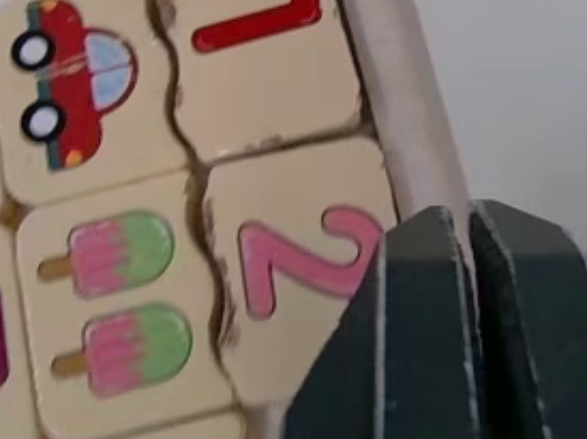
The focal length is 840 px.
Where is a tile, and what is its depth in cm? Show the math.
Location: (118, 290)
Edges: (93, 196), (144, 426)
Apparent span = √((144 − 93)² + (426 − 196)²) = 236 px
Physical span ≈ 3.5 cm
Distance = focal length × physical span / apparent span = 840 × 3.5 / 236 = 12.5 cm
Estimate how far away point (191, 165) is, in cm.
12.6
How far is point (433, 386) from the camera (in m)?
0.066
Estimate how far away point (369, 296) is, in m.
0.077
